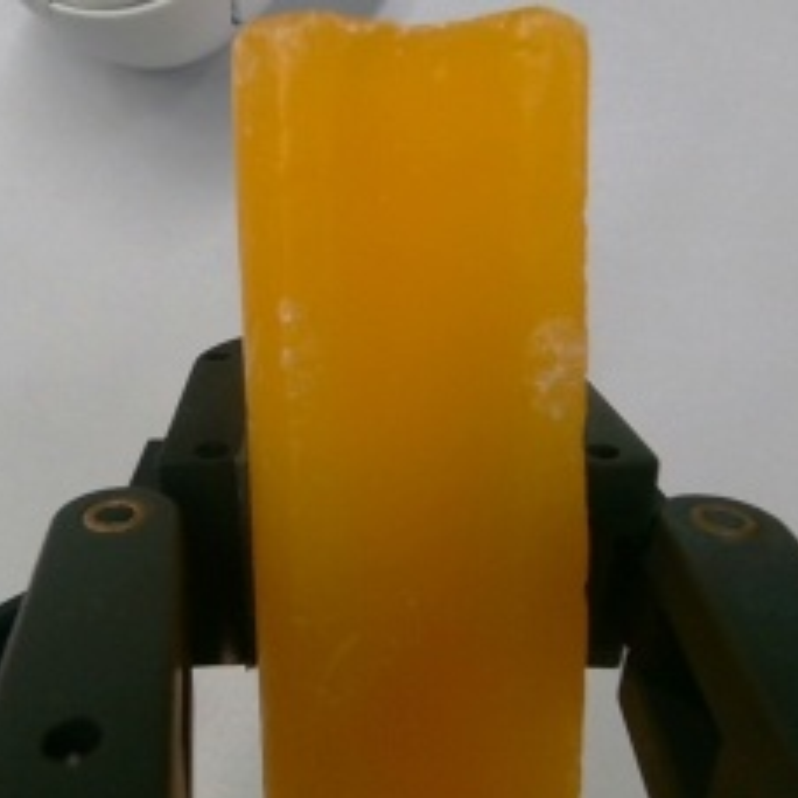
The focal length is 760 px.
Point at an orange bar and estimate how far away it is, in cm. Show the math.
Pixel: (411, 127)
Endpoints: (250, 425), (582, 425)
Span in pixels = 582 - 250 = 332 px
Real span ≈ 3.3 cm
Distance = focal length × real span / span in pixels = 760 × 3.3 / 332 = 7.6 cm
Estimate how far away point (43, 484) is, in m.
0.218
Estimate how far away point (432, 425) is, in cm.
7.3
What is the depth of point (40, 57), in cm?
23.8
